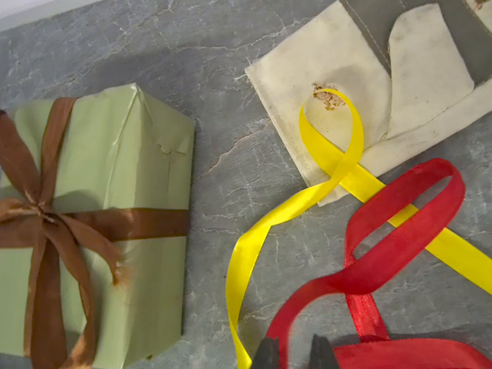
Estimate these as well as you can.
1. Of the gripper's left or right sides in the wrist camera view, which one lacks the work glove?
left
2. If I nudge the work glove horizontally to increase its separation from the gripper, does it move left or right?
right
